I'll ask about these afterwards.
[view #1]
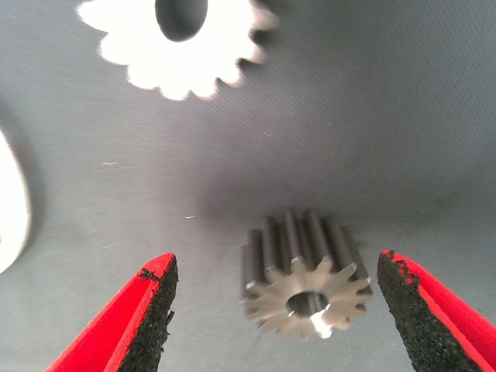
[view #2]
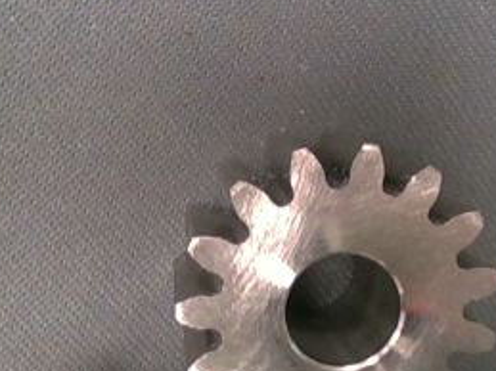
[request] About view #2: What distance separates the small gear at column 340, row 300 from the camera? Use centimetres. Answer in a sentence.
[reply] The camera sees the small gear at column 340, row 300 at a depth of 11.3 centimetres.
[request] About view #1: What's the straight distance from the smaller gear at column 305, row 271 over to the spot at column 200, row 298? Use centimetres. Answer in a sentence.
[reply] The actual distance between the smaller gear at column 305, row 271 and the spot at column 200, row 298 is close to 7.6 centimetres.
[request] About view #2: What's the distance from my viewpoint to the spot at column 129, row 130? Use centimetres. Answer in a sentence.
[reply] The depth of the spot at column 129, row 130 is 11.0 centimetres.
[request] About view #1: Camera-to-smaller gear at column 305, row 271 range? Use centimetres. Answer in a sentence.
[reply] The distance between the lens and the smaller gear at column 305, row 271 is 10.1 centimetres.
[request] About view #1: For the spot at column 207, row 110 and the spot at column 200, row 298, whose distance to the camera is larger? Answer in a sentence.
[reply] Between the spot at column 200, row 298 and the spot at column 207, row 110, the one that lies farther from the camera is the spot at column 200, row 298.
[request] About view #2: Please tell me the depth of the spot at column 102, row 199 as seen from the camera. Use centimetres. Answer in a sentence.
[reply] The spot at column 102, row 199 lies at roughly 11.1 centimetres from the camera.
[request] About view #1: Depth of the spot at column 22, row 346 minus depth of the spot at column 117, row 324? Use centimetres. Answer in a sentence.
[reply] The depth of the spot at column 22, row 346 exceeds that of the spot at column 117, row 324 by 11.2 centimetres.
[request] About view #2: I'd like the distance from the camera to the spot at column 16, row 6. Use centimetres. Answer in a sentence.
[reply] The spot at column 16, row 6 has a depth from the camera of 10.6 centimetres.
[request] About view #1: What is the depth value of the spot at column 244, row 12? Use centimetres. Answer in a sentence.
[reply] The depth of the spot at column 244, row 12 is 7.3 centimetres.
